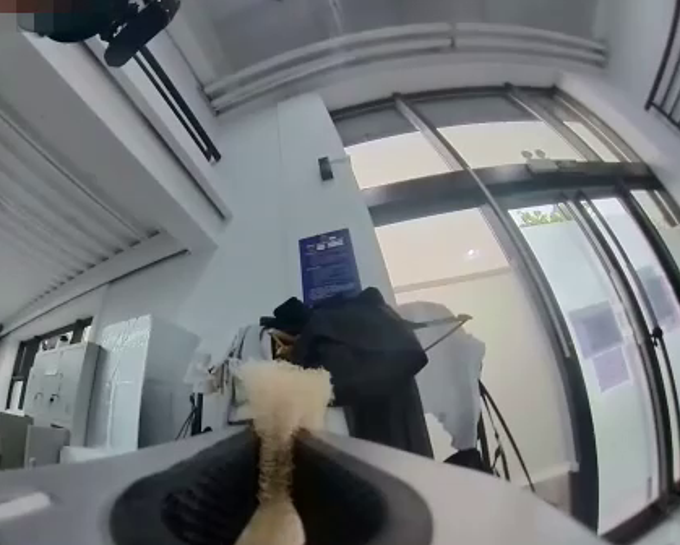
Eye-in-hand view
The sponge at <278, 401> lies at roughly 94 mm from the camera.
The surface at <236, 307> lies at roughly 1305 mm from the camera.
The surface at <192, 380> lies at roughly 804 mm from the camera.
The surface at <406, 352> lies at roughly 632 mm from the camera.
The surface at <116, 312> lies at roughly 1463 mm from the camera.
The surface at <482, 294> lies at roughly 1565 mm from the camera.
